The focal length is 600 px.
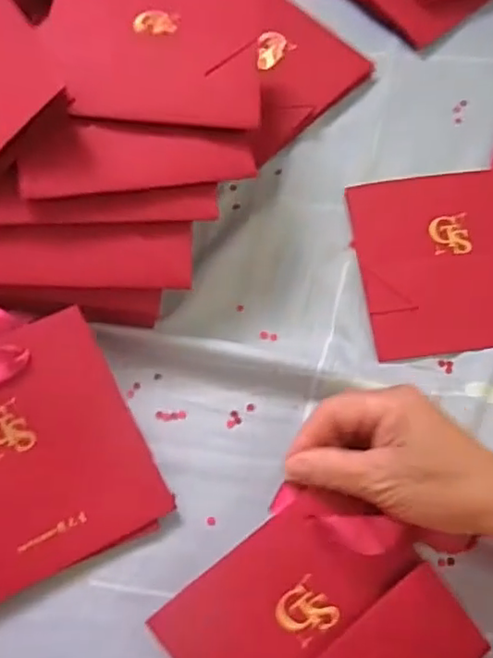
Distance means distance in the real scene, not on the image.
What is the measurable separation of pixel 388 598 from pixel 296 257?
0.241 m

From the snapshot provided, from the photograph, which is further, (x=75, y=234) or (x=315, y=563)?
(x=75, y=234)

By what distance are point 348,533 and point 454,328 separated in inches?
7.12

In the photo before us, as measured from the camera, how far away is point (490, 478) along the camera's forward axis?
29.0 cm

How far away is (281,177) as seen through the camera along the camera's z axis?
47.4 cm

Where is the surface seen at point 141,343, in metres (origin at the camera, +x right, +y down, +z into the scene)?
(-0.071, 0.011, 0.417)

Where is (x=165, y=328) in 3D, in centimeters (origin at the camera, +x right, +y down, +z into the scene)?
(-5.6, 0.0, 42.3)

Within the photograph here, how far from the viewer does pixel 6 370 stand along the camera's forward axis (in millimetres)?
364

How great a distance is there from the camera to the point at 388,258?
442 millimetres

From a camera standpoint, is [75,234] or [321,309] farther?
[321,309]

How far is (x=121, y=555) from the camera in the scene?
360 millimetres

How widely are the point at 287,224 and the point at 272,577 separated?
0.254 metres

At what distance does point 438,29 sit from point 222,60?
0.747 feet

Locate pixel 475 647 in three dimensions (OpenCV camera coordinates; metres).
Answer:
(0.131, 0.182, 0.321)

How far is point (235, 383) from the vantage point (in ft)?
1.338

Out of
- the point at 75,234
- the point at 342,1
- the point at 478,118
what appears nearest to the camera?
the point at 75,234

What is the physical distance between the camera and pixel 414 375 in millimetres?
403

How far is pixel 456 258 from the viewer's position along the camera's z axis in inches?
17.23

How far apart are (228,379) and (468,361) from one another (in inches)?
6.56

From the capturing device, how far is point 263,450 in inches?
15.09

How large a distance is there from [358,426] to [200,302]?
0.531 ft

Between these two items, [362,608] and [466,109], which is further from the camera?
[466,109]

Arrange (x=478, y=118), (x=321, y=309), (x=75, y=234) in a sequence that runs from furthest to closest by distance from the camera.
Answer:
(x=478, y=118)
(x=321, y=309)
(x=75, y=234)
